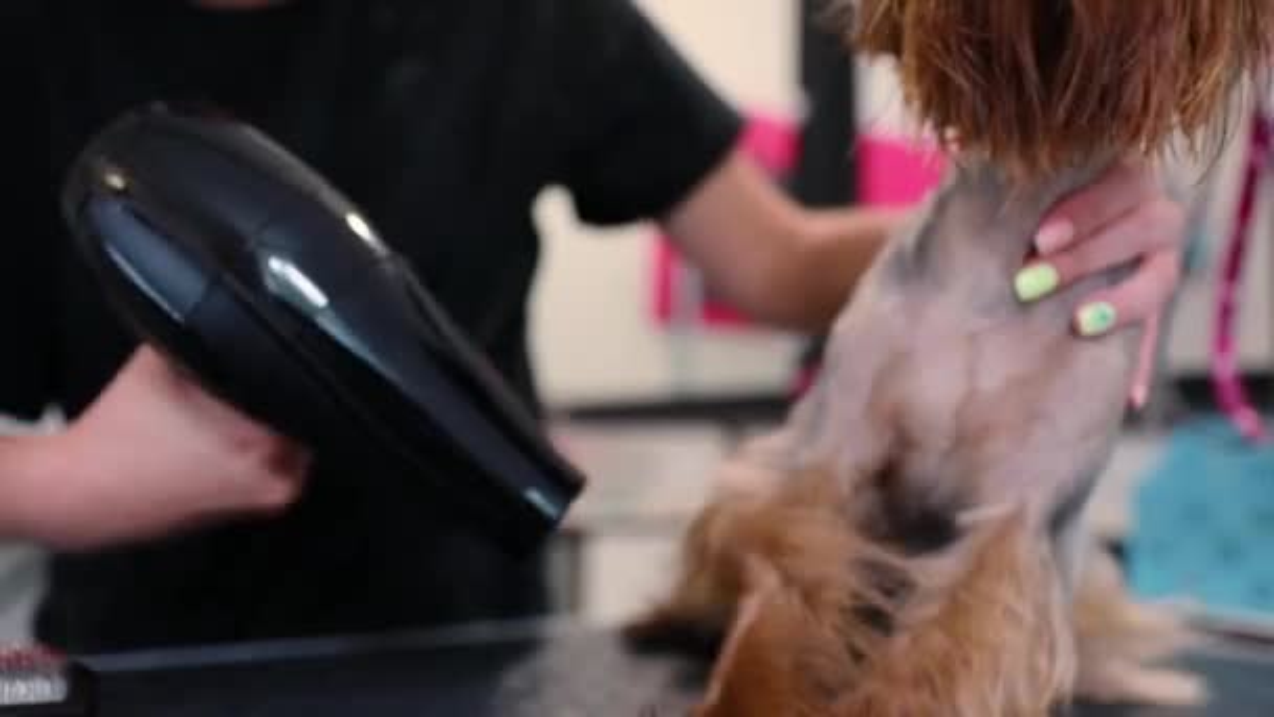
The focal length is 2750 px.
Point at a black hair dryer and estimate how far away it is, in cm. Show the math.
Location: (306, 315)
Edges: (93, 143), (558, 520)
Span in the image = sqrt((558 - 93)**2 + (520 - 143)**2) = 599 px
Physical span ~ 23.0 cm
Distance = focal length * physical span / span in the image = 2750 * 23.0 / 599 = 105.6 cm
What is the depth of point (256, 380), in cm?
105.1
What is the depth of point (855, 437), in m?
1.112
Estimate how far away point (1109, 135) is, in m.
1.022
